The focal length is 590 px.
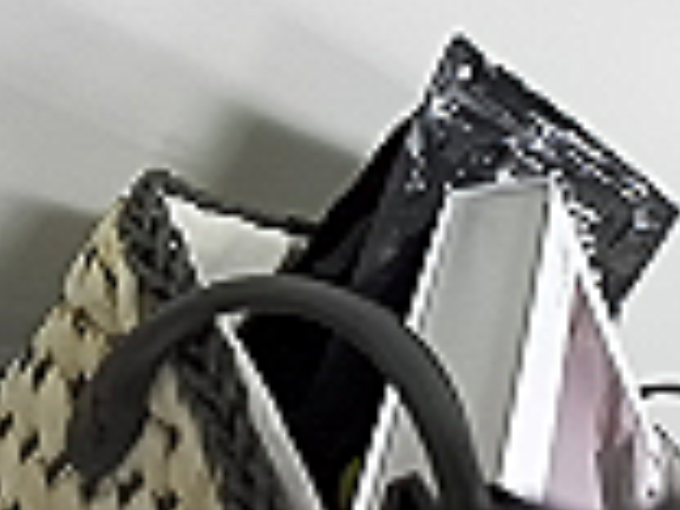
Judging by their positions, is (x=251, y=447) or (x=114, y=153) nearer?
(x=251, y=447)

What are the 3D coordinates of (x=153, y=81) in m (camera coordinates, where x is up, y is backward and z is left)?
(0.090, -0.300, 0.097)

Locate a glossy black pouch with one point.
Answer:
(506, 160)

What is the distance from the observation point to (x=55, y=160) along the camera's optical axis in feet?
0.99

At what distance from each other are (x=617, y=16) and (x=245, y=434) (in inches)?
14.69

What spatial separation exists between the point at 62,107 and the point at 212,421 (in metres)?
0.21

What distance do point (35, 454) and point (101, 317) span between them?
51 mm

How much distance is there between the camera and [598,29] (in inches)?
15.06

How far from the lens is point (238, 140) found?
33.9cm

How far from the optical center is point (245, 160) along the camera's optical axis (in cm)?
34.8

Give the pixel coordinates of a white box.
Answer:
(493, 336)

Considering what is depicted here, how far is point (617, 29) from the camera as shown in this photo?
38.9 cm

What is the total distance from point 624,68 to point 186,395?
393mm

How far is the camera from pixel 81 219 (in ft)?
1.07

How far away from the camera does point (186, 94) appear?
0.31m

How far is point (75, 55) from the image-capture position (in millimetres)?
276

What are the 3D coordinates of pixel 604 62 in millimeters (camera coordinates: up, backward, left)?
(132, -402, -180)

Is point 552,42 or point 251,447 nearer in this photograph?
point 251,447
